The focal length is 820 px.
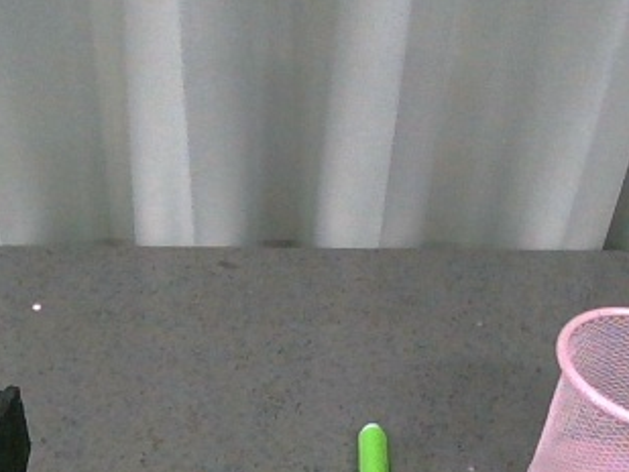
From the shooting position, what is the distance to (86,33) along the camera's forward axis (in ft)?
1.972

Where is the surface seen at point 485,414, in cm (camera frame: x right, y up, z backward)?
(10.4, -10.9, -49.9)

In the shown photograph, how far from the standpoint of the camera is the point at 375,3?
1.791 ft

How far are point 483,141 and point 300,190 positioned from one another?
15.5 cm

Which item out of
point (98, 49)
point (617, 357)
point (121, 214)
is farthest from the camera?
point (121, 214)

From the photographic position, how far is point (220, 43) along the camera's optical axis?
0.558 metres

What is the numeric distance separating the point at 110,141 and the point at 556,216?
36.4 cm

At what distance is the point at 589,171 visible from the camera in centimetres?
64.1

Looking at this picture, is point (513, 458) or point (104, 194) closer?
point (513, 458)

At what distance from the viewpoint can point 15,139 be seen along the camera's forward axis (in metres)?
0.589

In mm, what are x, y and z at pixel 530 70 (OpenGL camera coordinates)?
(164, 127, -632)

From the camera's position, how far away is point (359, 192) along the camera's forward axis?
2.070ft

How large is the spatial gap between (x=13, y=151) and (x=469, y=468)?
38.8 cm

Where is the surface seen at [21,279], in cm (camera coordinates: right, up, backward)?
(-21.7, -3.2, -59.1)

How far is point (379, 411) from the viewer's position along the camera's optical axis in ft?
1.620

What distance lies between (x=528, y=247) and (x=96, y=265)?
357 mm

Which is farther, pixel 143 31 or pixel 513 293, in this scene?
pixel 513 293

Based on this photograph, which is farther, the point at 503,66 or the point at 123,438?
the point at 503,66

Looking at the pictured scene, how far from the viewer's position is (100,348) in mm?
526

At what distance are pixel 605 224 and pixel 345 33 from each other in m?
0.282

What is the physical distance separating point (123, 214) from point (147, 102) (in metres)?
0.124

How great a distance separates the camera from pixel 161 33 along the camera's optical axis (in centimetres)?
54.8

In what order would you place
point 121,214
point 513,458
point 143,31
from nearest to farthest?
point 513,458, point 143,31, point 121,214
